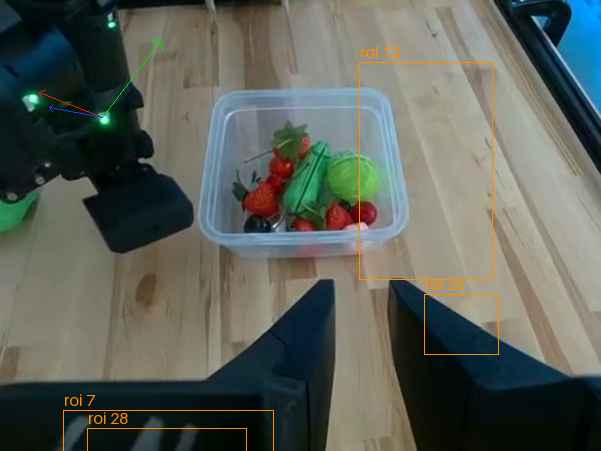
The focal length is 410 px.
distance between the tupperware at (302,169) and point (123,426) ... 36 centimeters
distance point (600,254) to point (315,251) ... 27 centimeters
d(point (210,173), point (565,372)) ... 34 centimeters
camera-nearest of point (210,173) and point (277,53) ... point (210,173)
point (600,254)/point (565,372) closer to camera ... point (565,372)
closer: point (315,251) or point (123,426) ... point (123,426)
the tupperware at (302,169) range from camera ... 39 centimeters
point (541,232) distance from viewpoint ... 38 centimeters
